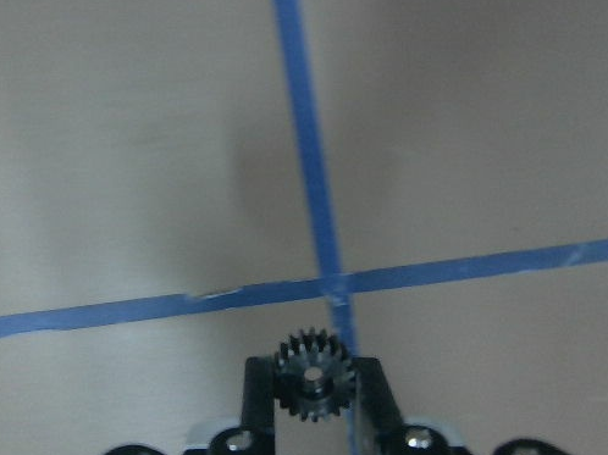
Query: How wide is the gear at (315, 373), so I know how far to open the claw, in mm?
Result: I'd put it at 20mm.
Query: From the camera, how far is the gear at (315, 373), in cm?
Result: That's 14.5cm.
